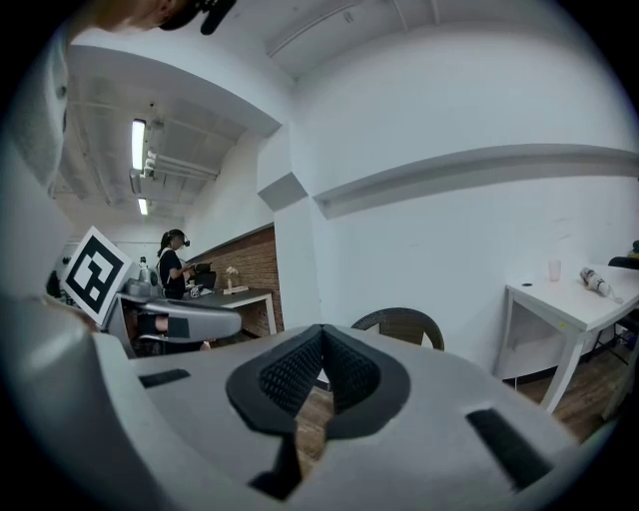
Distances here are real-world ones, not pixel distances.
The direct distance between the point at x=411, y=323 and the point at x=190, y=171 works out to 3.731 m.
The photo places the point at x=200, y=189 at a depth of 3.278 m.
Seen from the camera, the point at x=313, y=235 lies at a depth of 1.009 m.
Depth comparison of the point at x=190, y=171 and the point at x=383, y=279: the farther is the point at x=190, y=171.
